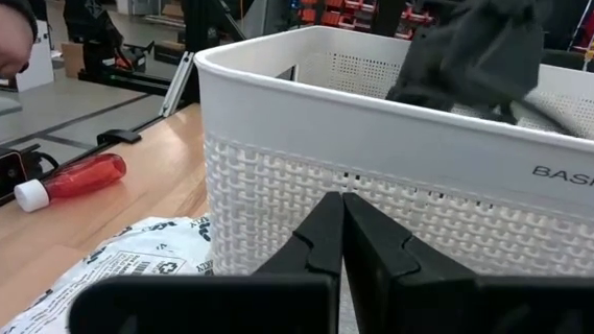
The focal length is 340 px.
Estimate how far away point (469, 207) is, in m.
0.120
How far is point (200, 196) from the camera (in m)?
0.417
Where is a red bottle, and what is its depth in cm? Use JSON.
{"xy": [99, 170], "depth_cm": 40.0}
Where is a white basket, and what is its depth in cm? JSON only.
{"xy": [306, 139], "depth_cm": 12.3}
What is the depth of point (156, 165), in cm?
47.0
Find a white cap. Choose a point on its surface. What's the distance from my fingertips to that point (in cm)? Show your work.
Where the fingertips would meet: at (339, 205), depth ~ 10.9 cm
White cap: at (31, 197), depth ~ 33.9 cm
Forward = object depth - fingertip depth = 33.9 - 10.9 = 23.0 cm
Right of the fingertips ~ -28.8 cm
Down from the fingertips ~ 3.2 cm
Straight-line distance = sqrt(forward**2 + right**2 + down**2) = sqrt(23.0**2 + (-28.8)**2 + 3.2**2) = 37.0 cm
